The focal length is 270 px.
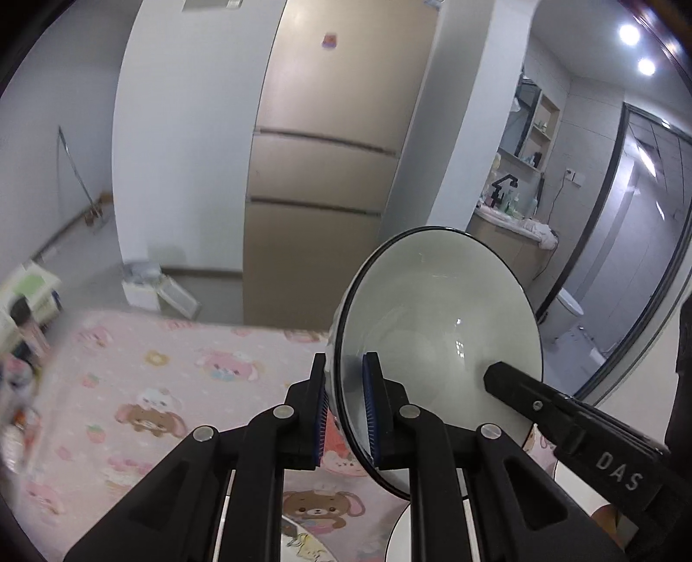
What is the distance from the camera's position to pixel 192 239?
4.565ft

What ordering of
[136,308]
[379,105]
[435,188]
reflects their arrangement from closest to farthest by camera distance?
[379,105], [435,188], [136,308]

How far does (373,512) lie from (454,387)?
0.199 m

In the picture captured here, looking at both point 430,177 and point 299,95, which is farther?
point 430,177

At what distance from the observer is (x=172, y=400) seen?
25.4cm

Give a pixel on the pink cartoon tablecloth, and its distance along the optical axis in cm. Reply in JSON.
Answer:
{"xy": [164, 389], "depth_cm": 26.1}

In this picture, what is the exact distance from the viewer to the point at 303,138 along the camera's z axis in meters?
0.755

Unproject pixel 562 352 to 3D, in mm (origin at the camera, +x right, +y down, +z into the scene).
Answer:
(2102, 586, 1892)

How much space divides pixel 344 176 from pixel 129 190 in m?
1.289

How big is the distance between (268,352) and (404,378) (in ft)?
0.888

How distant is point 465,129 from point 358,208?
0.588 m

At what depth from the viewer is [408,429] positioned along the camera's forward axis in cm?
6.9

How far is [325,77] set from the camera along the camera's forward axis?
2.079 feet

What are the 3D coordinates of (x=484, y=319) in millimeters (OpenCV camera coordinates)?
(77, 16, 133)

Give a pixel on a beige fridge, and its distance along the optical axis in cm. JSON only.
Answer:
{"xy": [329, 182], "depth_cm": 86.9}

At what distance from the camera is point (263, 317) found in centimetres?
119.2

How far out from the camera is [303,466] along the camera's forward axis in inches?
2.49

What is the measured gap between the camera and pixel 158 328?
0.331m

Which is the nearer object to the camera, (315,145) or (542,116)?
(315,145)
